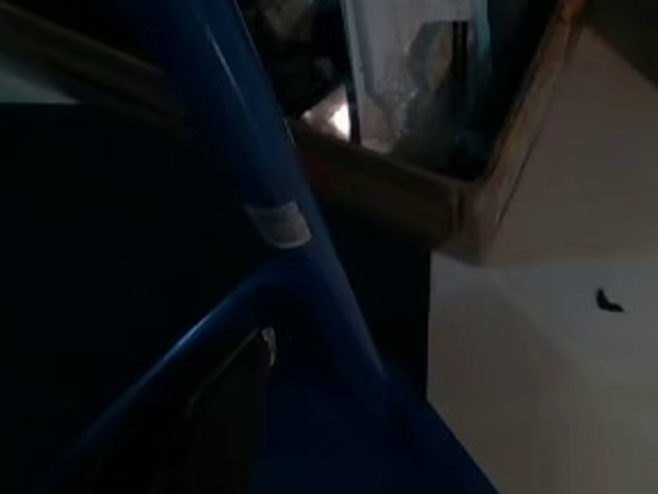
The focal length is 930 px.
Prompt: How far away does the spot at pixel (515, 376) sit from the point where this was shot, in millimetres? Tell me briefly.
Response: Roughly 674 mm.

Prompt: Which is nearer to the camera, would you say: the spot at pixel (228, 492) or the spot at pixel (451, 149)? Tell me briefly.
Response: Going with the spot at pixel (228, 492).

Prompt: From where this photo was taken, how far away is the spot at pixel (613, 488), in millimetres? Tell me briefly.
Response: Looks like 647 mm.

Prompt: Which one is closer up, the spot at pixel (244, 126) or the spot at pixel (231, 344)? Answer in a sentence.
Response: The spot at pixel (231, 344) is nearer the lens.

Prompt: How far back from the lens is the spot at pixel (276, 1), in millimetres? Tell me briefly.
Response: Estimated at 658 mm.

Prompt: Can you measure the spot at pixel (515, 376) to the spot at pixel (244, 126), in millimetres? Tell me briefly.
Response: Best guess: 518 mm.

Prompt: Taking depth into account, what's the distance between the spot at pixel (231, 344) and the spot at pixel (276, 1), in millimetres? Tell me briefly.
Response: 590 mm

